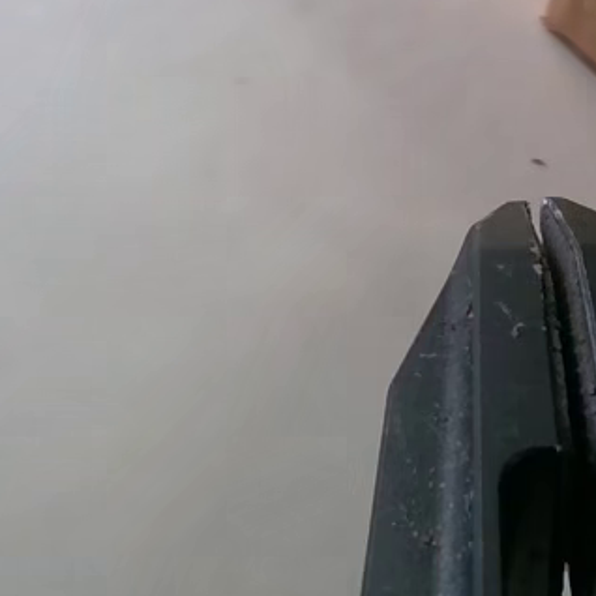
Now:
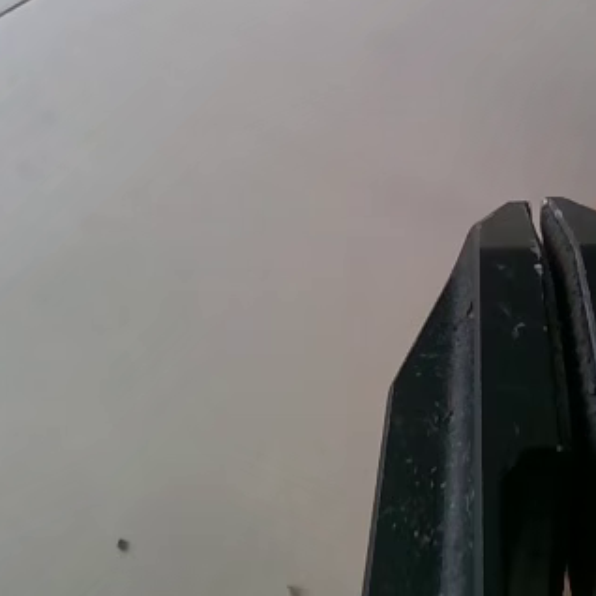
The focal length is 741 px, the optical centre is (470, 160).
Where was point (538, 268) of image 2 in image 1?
on the gripper
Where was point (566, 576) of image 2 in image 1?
on the gripper
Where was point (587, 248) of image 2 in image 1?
on the gripper
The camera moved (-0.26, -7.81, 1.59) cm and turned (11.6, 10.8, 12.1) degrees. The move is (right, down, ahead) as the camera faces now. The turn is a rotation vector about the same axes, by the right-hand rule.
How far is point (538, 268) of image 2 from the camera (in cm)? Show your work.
Same point in image 1: it moves with the camera, so can't triangulate
Estimated depth ≈ 7.4 cm
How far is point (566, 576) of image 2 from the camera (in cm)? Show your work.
Same point in image 1: it moves with the camera, so can't triangulate
Estimated depth ≈ 6.4 cm
